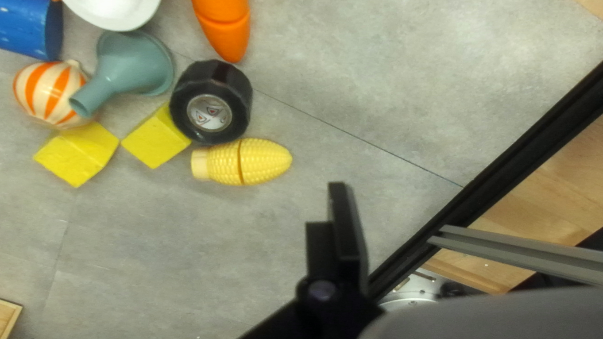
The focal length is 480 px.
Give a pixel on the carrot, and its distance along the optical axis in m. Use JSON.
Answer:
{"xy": [222, 1], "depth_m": 0.285}

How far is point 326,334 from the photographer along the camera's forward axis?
0.317 ft

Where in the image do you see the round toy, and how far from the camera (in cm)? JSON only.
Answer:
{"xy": [46, 95], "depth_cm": 31.5}

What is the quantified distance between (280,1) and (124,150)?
185 millimetres

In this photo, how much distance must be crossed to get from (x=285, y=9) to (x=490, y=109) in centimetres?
17.0

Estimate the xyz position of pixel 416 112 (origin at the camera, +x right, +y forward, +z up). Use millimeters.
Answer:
(88, 366, 43)

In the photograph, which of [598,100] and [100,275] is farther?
[100,275]

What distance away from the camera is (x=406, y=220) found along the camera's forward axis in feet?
1.46

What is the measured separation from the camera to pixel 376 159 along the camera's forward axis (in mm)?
398

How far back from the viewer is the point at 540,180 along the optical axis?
0.40 metres

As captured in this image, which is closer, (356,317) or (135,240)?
(356,317)

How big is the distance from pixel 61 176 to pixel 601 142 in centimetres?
42.9

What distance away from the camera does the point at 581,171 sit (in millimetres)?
391

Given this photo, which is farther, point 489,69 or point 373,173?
point 373,173

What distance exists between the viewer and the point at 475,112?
1.191 ft

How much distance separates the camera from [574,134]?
0.34 m

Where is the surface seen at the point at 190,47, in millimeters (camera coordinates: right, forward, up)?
(-77, 339, 85)

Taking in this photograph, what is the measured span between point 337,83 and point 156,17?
0.13 metres

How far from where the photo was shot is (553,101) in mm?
353
